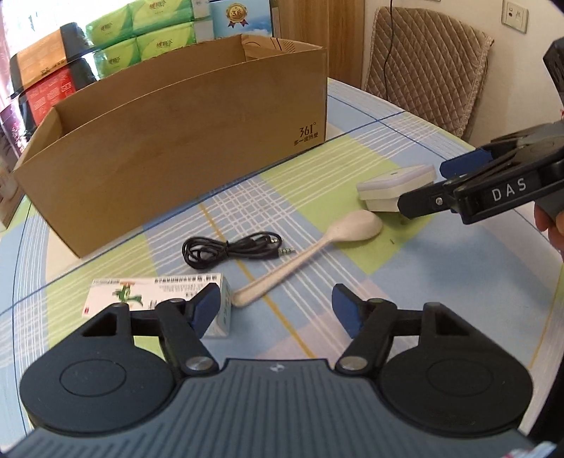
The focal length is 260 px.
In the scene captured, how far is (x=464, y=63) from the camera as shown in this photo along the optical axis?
0.501 meters

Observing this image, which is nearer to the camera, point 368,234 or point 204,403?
point 204,403

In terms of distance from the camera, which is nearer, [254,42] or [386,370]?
[386,370]

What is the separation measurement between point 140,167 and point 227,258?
0.115m

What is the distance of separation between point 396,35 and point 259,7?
1.706 ft

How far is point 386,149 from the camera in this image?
0.318 metres

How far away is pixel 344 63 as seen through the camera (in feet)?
2.728

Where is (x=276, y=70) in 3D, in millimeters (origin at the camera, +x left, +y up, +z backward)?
(0, 148, -223)

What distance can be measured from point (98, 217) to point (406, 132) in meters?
0.415

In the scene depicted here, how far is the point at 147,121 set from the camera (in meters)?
0.188

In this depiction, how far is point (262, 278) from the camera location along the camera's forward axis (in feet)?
0.662

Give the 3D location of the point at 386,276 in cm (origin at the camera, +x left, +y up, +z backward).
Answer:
(-8.9, -4.3, -19.8)

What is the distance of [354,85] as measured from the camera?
0.929 meters

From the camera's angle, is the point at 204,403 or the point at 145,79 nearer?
the point at 204,403

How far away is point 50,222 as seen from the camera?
18.2 cm

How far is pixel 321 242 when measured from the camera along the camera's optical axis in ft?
0.689

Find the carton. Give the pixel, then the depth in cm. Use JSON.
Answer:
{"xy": [155, 292], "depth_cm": 17.1}

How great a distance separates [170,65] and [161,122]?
217mm
